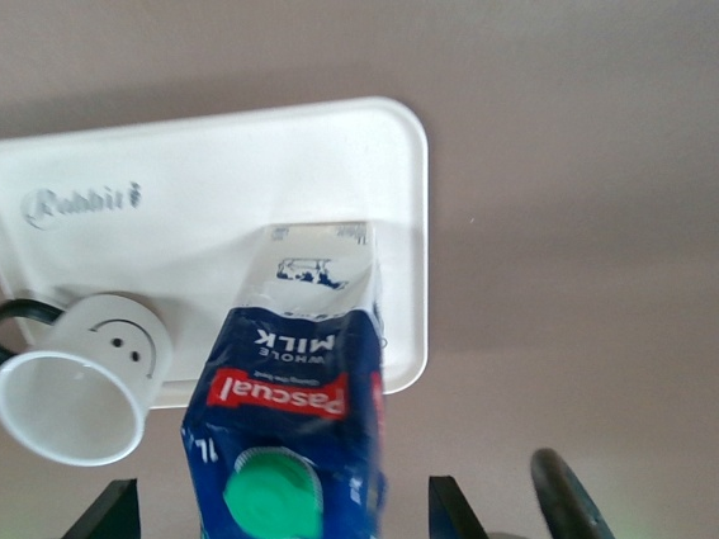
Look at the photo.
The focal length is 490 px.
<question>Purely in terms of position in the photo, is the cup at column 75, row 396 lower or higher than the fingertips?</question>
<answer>higher</answer>
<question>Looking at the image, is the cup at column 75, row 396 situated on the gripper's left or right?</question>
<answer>left</answer>
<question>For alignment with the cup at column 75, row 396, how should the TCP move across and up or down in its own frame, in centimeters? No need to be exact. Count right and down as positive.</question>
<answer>[-17, 3]</answer>
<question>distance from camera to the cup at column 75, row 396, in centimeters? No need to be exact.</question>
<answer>36</answer>
